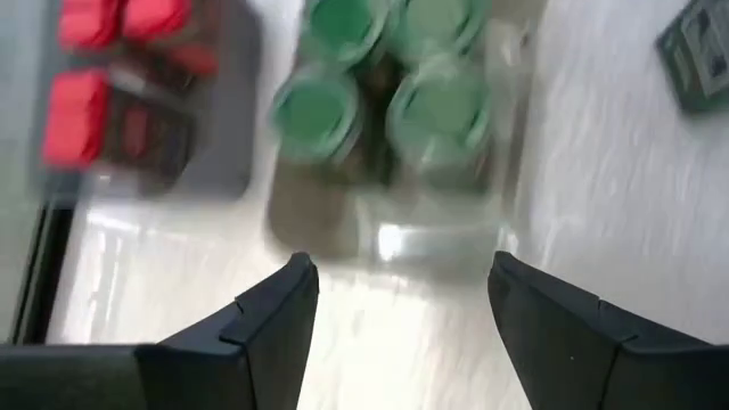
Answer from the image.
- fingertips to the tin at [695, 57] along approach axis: 0.135 meters
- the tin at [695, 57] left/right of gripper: right
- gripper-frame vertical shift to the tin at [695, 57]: up by 0.067 meters
